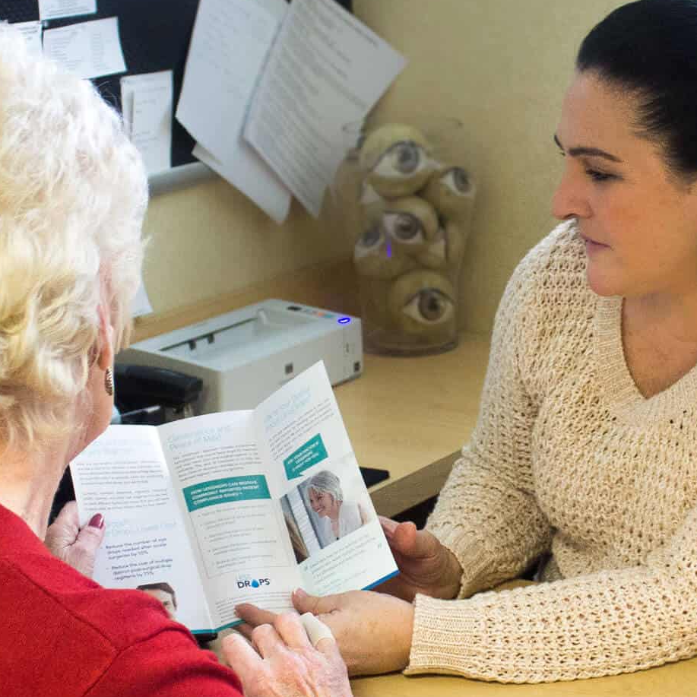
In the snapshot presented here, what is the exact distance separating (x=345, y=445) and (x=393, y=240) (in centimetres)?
115

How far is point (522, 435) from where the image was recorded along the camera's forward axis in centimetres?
174

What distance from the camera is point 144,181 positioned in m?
1.08

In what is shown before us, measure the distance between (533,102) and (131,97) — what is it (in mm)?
706

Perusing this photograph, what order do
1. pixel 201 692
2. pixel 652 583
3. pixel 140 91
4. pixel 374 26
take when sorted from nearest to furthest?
1. pixel 201 692
2. pixel 652 583
3. pixel 140 91
4. pixel 374 26

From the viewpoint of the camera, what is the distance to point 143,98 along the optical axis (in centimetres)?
227

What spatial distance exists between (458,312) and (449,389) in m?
0.37

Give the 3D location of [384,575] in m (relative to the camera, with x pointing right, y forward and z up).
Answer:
(0.03, 1.36, -0.21)

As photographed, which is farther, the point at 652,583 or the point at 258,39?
the point at 258,39

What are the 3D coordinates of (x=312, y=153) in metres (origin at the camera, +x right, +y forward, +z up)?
(-0.06, 2.58, 0.33)

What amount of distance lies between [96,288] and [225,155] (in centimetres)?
146

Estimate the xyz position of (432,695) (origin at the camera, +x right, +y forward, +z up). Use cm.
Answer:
(7, 134, -31)

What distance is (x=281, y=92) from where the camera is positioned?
2.49 m

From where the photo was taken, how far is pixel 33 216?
3.08 ft

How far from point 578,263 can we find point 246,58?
936 mm

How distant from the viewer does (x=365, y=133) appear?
8.85ft

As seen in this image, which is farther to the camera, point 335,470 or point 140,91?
point 140,91

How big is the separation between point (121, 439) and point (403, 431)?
0.74 meters

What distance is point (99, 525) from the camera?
138cm

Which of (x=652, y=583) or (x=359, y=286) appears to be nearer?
(x=652, y=583)

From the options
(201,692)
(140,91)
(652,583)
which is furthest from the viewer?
(140,91)

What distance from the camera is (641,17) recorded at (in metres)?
1.54

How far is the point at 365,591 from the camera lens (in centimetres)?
142
